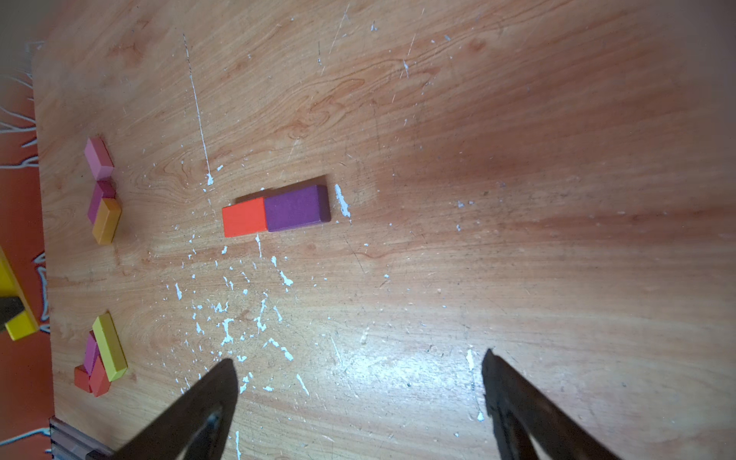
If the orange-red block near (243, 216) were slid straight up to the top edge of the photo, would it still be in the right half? no
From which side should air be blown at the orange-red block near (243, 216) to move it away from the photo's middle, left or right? right
